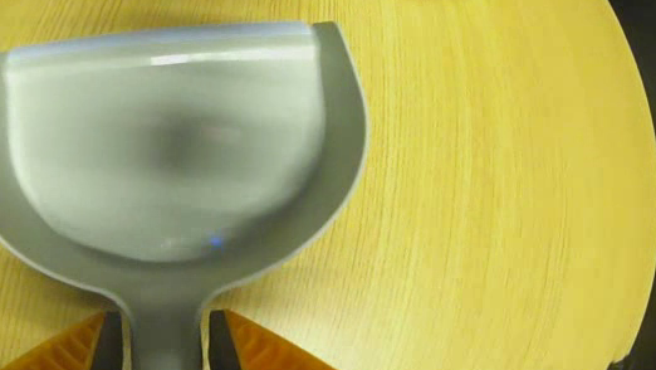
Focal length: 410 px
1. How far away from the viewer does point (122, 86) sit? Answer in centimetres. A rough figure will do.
19 centimetres
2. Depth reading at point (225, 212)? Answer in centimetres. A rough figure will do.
21 centimetres
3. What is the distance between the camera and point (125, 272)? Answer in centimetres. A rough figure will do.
17 centimetres
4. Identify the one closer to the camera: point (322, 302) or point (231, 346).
Point (231, 346)
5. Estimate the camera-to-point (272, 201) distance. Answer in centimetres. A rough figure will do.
22 centimetres
